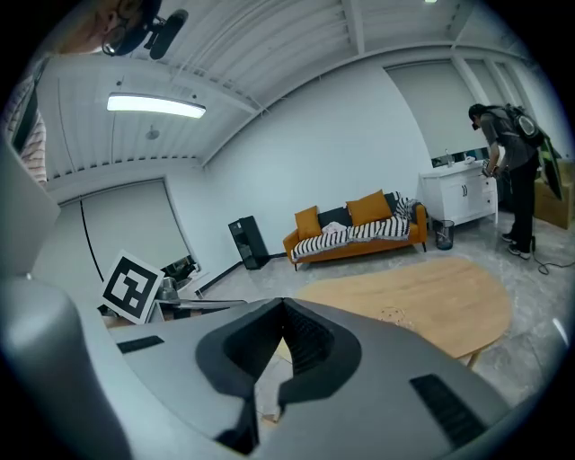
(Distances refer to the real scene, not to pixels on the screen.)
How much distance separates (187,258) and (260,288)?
5.889 feet

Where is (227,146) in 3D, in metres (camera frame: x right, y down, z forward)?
(-1.200, -1.802, 2.472)

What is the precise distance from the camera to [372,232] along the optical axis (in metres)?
1.307

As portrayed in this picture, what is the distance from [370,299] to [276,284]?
4.858ft

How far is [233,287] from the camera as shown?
2172 mm

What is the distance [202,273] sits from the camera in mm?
2437

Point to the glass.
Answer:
[395,314]

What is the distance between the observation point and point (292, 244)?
1.876 m

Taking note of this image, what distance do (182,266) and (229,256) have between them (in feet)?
3.453

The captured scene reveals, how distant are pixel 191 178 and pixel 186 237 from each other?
132.4cm

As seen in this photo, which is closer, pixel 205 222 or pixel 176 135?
pixel 176 135

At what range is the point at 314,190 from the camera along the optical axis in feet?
6.753

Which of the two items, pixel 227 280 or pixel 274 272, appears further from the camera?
pixel 227 280

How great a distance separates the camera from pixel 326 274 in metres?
1.590

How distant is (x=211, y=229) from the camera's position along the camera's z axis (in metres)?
2.806

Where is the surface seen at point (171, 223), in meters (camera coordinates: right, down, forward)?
(-2.272, -0.177, 2.256)

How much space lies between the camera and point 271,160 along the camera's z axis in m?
2.183

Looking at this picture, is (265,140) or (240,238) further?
(240,238)
